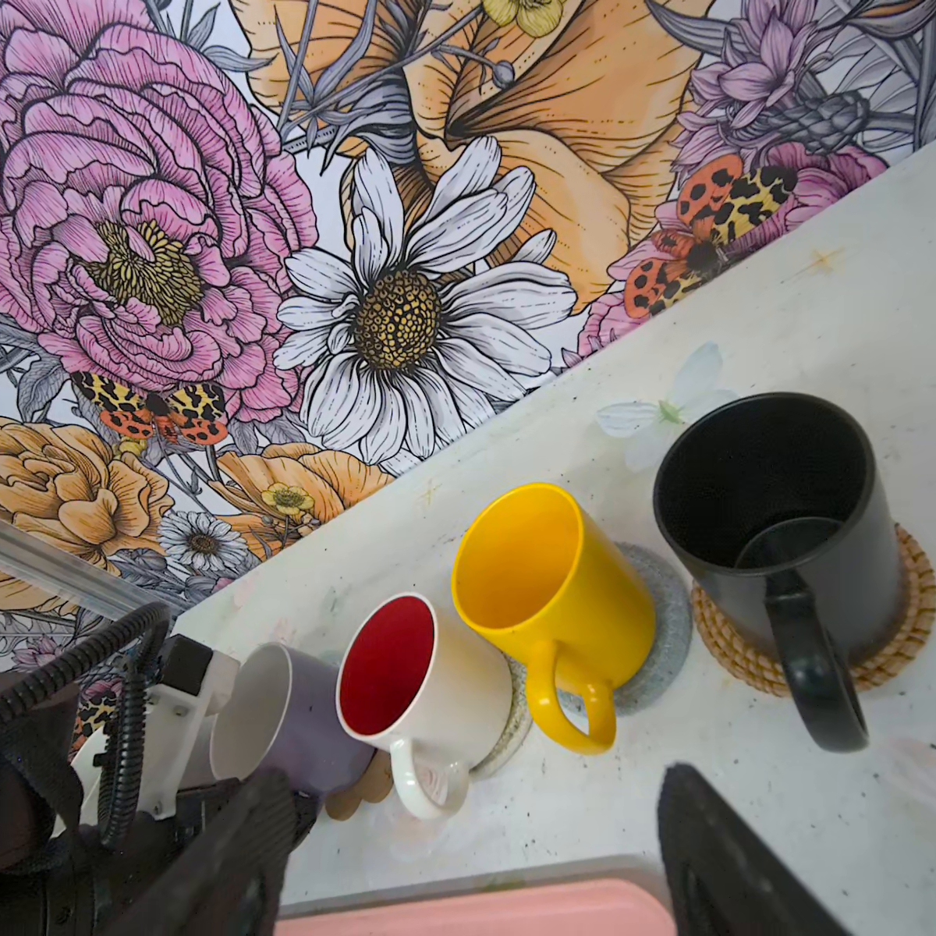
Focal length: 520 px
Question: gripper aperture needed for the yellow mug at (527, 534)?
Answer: 78 mm

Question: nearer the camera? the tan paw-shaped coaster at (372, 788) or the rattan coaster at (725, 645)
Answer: The rattan coaster

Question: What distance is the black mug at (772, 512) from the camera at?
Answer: 274 mm

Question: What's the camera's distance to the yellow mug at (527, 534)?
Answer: 312 mm

